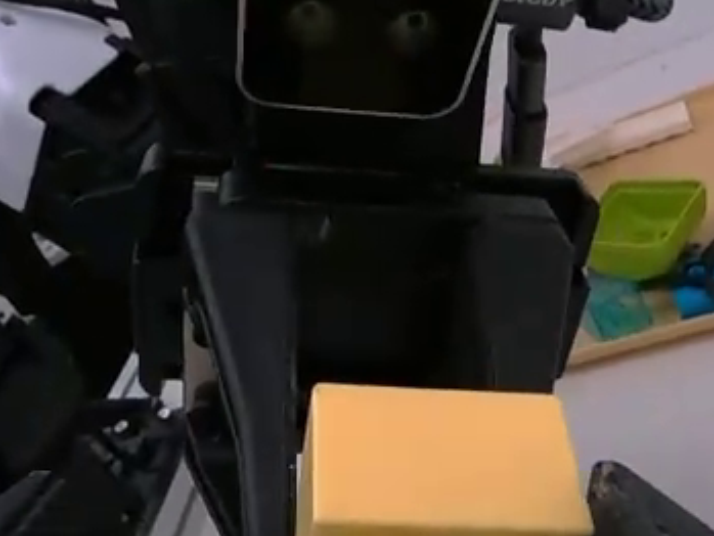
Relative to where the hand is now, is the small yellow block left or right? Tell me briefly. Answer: It's right for the small yellow block.
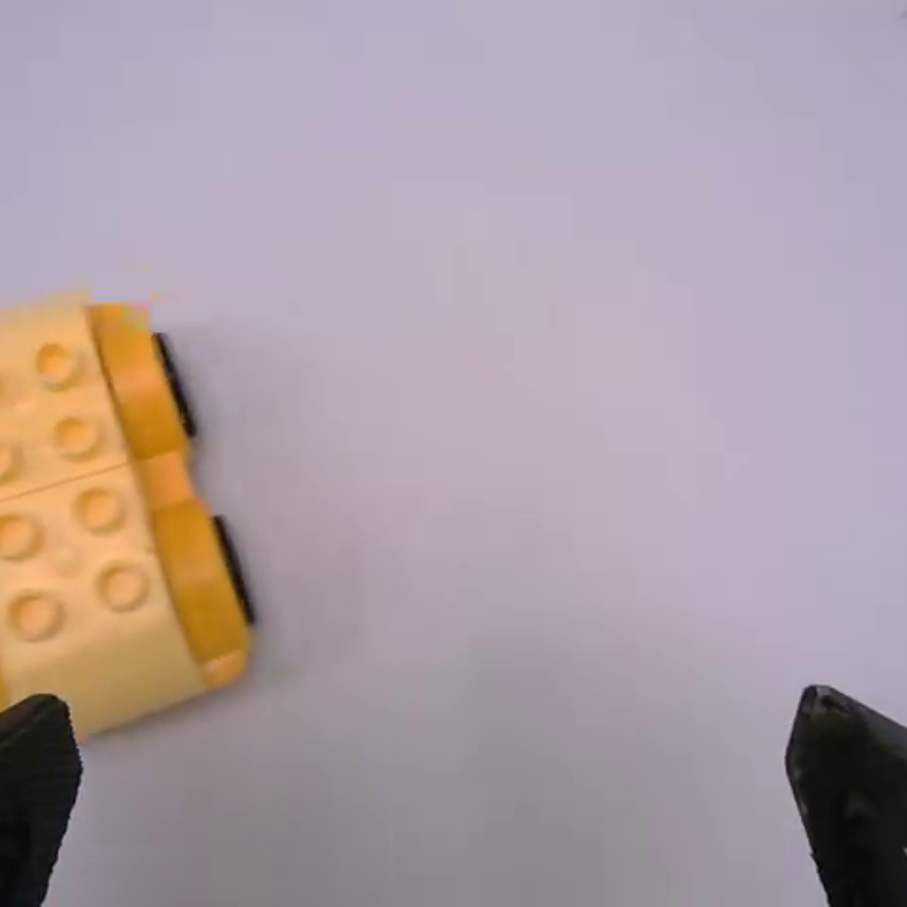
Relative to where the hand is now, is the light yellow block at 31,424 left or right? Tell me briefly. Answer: It's left for the light yellow block at 31,424.
